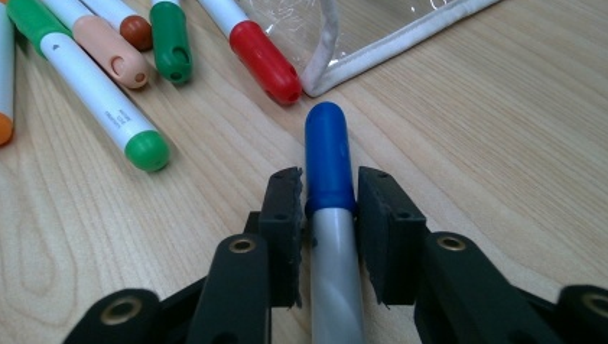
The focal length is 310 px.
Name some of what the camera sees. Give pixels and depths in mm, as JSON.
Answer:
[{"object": "blue-capped marker", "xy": [328, 162], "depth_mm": 96}]

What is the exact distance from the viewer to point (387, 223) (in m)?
0.071

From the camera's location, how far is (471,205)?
116 millimetres

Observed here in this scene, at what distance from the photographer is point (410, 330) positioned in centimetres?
9.4

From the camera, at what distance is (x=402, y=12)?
0.581 feet

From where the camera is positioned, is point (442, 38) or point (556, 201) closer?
point (556, 201)

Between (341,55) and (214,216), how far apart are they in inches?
3.95

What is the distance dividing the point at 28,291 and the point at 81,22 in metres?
0.119

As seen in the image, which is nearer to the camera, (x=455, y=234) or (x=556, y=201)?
(x=455, y=234)

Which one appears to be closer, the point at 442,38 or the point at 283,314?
the point at 283,314

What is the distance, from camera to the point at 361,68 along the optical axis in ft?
0.487

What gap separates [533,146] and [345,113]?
0.079 meters

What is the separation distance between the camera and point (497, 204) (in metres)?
0.116

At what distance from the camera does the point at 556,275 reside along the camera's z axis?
10.3 centimetres

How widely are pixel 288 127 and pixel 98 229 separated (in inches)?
3.16

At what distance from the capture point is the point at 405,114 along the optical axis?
138mm

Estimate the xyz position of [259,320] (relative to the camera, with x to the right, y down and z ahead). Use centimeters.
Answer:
(-0.7, 2.4, 5.0)

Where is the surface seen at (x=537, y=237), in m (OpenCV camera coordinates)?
(0.082, 0.023, 0.109)
